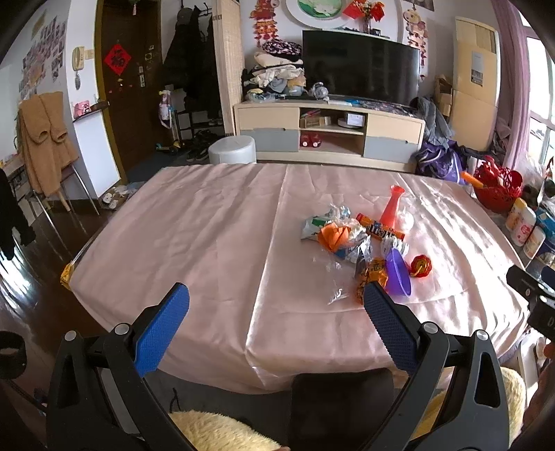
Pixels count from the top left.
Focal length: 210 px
Give the pixel coordinates of the table. If something is missing from the image, reply "absent".
(208,243)
Guess how far point (312,332) is from the lens. I need it in inches. Leave out the unit.
9.3
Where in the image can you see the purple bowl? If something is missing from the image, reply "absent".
absent
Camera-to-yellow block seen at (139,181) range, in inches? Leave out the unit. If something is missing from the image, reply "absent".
absent
How far does point (265,342) lie from the point of view of this shot, in inches? Leave out the unit.
9.0
